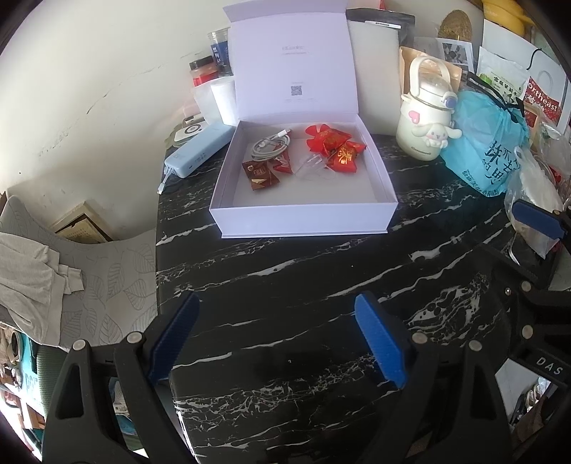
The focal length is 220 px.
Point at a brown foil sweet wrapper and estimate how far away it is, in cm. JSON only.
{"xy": [259, 176], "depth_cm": 33.4}
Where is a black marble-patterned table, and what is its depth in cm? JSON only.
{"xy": [285, 286], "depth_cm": 24.8}
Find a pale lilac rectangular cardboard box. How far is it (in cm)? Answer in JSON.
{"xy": [303, 223], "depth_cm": 26.2}
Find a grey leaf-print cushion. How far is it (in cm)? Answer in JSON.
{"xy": [106, 278], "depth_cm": 59.9}
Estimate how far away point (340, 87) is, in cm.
32.5
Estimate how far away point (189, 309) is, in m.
0.10
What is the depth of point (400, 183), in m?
0.32
